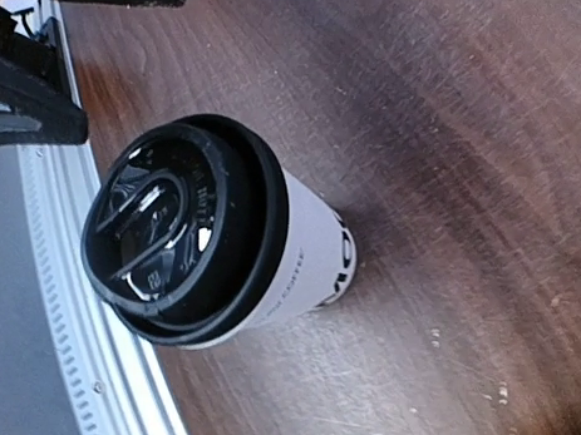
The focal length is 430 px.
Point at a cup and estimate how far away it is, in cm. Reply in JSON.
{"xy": [210, 245], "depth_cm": 12.9}
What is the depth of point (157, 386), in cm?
30.8
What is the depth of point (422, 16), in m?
0.229
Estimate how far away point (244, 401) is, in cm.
26.6
